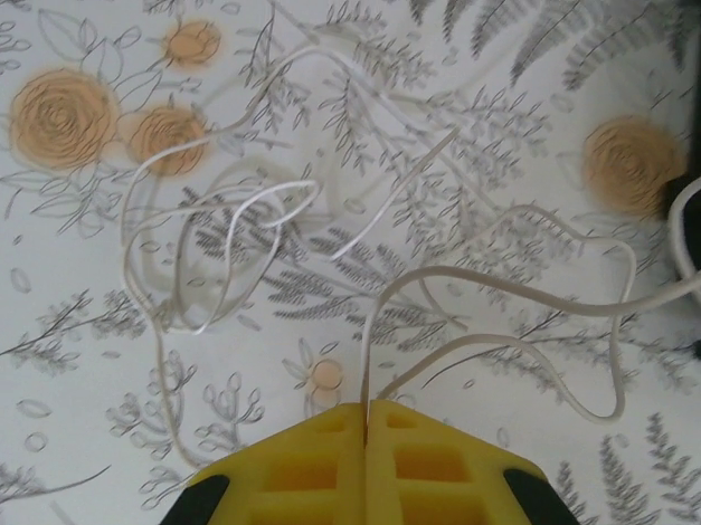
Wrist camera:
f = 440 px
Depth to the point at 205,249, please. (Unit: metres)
Its depth is about 0.158 metres.
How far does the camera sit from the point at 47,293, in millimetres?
Close to 156 millimetres.
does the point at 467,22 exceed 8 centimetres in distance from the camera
yes
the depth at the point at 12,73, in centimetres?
The camera is 16.5 centimetres from the point at 12,73.
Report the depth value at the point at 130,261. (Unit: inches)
6.2 inches from the camera.
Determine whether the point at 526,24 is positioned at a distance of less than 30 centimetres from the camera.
yes
